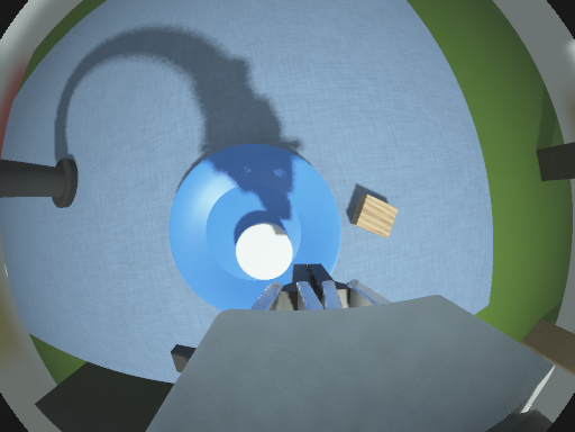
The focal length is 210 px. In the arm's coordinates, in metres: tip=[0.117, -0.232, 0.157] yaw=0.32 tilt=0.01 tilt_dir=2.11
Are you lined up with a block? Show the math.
Block: pixel (374, 215)
Going straight down, the gripper lands at: (301, 254)
Error right in the picture ≈ 0.078 m
Error up in the picture ≈ 0.043 m
Picture right, in the arm's axes = (cos(yaw), sin(yaw)) = (cos(0.32), sin(0.32)) = (0.949, 0.315)
Picture up, in the arm's axes = (-sin(yaw), cos(yaw)) = (-0.315, 0.949)
Move = error right * picture right + error up * picture up = 0.078 * (0.949, 0.315) + 0.043 * (-0.315, 0.949) = (0.060, 0.065) m
Target = tip + move = (0.117, -0.232) + (0.060, 0.065) = (0.177, -0.167) m
Length of the move = sqrt(0.060^2 + 0.065^2) = 0.088 m
Lined up (within 0.02 m)? 0.088 >= 0.02, so no
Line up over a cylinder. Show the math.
Cylinder: pixel (264, 251)
Going straight down, the gripper lands at: (301, 254)
Error right in the picture ≈ -0.038 m
Error up in the picture ≈ 0.007 m
Picture right, in the arm's axes = (cos(yaw), sin(yaw)) = (cos(0.32), sin(0.32)) = (0.949, 0.315)
Picture up, in the arm's axes = (-sin(yaw), cos(yaw)) = (-0.315, 0.949)
Move = error right * picture right + error up * picture up = -0.038 * (0.949, 0.315) + 0.007 * (-0.315, 0.949) = (-0.038, -0.005) m
Target = tip + move = (0.117, -0.232) + (-0.038, -0.005) = (0.079, -0.237) m
Length of the move = sqrt((-0.038)^2 + (-0.005)^2) = 0.038 m
Lined up before the move (within 0.02 m)? 0.038 >= 0.02, so no
